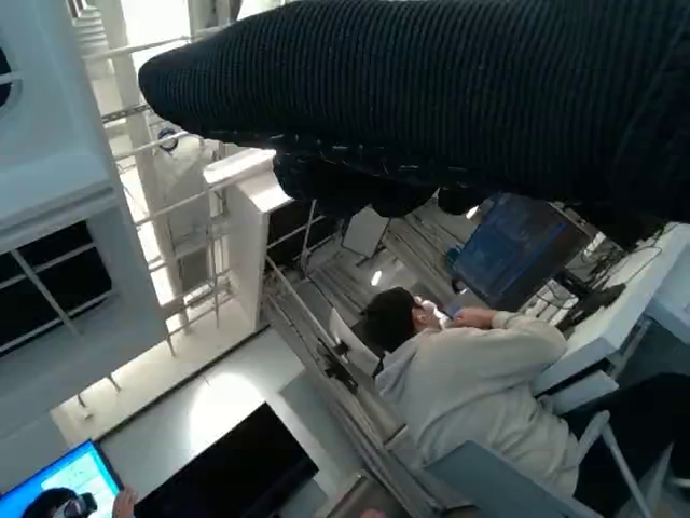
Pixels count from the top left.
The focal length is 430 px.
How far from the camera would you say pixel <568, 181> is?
Somewhere near 61 millimetres.
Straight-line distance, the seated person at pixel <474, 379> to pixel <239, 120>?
Straight line: 1129 millimetres.
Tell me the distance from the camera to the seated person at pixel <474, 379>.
It's about 1101 millimetres away.
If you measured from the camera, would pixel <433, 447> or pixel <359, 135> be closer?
Pixel <359, 135>, by the look of it.
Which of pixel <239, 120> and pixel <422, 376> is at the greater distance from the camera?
Pixel <422, 376>, it's more distant.
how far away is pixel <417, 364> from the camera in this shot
It's about 1177 millimetres away.
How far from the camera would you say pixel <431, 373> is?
1148 millimetres.
